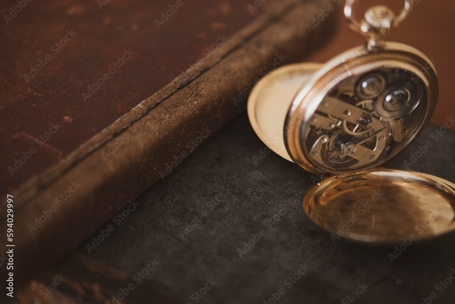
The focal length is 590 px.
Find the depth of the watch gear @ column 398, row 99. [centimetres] 17.5 centimetres.
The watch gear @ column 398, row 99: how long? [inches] 0.6 inches.
